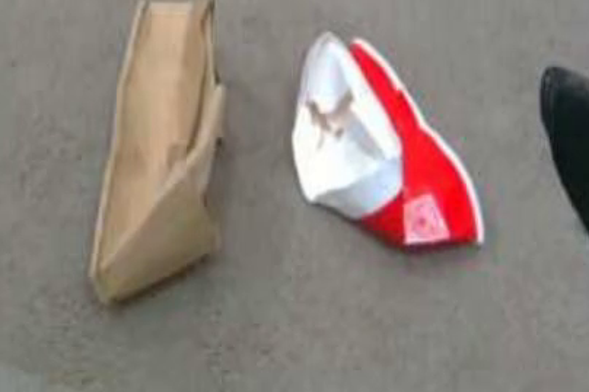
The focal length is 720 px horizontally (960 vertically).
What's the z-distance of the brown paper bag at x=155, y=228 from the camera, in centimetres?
Approximately 42.9 centimeters.
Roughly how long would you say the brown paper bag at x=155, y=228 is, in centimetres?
It's 18.3 centimeters long.
